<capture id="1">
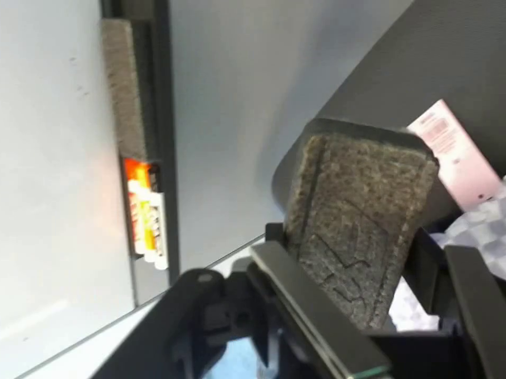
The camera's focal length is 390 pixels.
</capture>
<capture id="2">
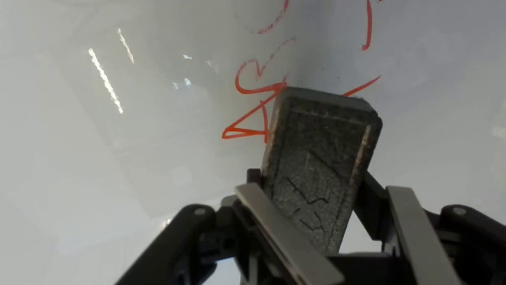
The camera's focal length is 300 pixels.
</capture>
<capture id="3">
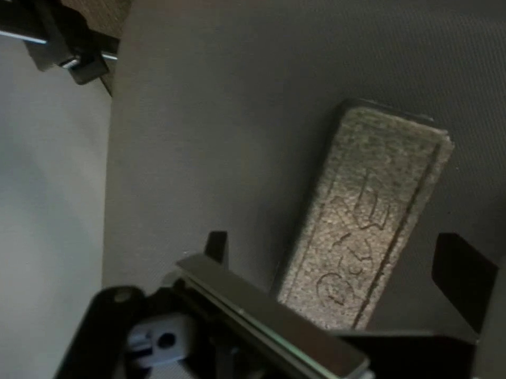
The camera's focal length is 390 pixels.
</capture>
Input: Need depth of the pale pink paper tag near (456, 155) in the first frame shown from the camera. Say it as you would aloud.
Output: Thirty-five centimetres.
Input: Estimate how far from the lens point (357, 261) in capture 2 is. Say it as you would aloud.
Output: Nine centimetres.
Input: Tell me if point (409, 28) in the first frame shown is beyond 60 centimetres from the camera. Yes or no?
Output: No.
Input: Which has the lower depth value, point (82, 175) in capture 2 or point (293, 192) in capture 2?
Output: Point (293, 192) in capture 2.
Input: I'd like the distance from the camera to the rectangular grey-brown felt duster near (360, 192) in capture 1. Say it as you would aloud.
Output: Fourteen centimetres.
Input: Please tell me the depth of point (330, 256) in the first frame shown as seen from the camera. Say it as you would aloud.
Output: Fourteen centimetres.
